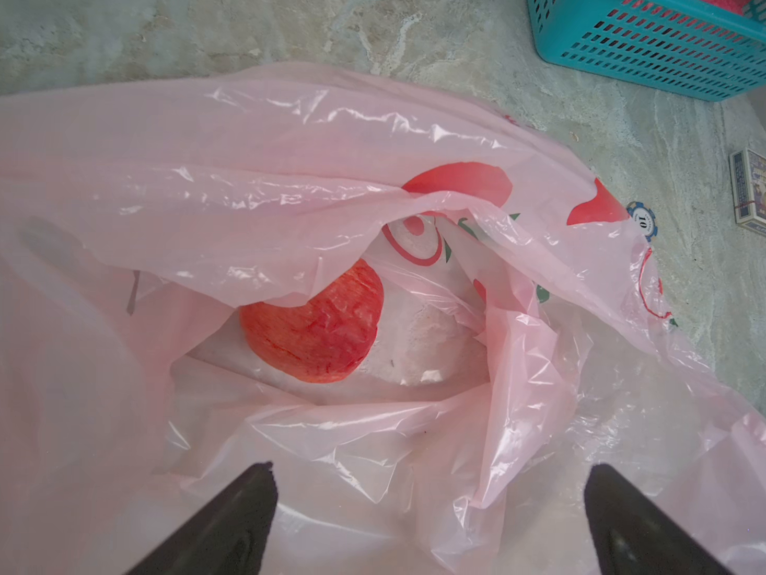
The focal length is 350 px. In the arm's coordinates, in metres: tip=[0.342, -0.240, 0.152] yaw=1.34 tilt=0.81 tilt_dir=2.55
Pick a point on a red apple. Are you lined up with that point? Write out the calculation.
Red apple: at (315, 328)
Where the gripper would land if it went straight down: (359, 421)
Error right in the picture ≈ -0.032 m
Error up in the picture ≈ 0.045 m
Picture right, in the arm's axes = (cos(yaw), sin(yaw)) = (cos(1.34), sin(1.34)) = (0.229, 0.973)
Picture up, in the arm's axes = (-sin(yaw), cos(yaw)) = (-0.973, 0.229)
Move = error right × picture right + error up × picture up = -0.032 × (0.229, 0.973) + 0.045 × (-0.973, 0.229) = (-0.051, -0.021) m
Goal = tip + move = (0.342, -0.240) + (-0.051, -0.021) = (0.291, -0.261) m
Distance to move = √((-0.051)² + (-0.021)²) = 0.055 m
Lined up (within 0.02 m)? 0.055 ≥ 0.02, so no
